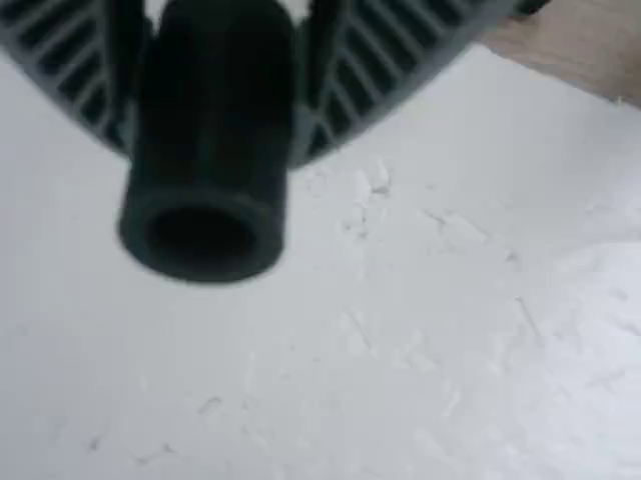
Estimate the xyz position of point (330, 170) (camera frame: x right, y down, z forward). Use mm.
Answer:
(8, -33, 242)

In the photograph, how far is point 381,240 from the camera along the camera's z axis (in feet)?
0.81

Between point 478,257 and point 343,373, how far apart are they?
10.0cm

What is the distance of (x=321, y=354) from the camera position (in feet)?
0.85

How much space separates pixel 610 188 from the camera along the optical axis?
0.24 meters

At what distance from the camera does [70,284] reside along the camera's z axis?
0.825 feet

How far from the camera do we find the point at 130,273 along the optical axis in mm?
250

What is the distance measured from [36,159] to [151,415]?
156mm

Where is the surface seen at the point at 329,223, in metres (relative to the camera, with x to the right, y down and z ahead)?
(0.008, -0.005, 0.246)

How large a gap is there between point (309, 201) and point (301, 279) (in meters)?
0.04

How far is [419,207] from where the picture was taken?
0.24 m

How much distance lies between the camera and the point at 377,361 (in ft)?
0.86

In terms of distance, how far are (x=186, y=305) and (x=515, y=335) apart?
18.5cm

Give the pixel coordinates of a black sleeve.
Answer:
[204, 170]

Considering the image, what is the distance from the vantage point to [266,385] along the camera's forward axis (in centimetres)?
26.3
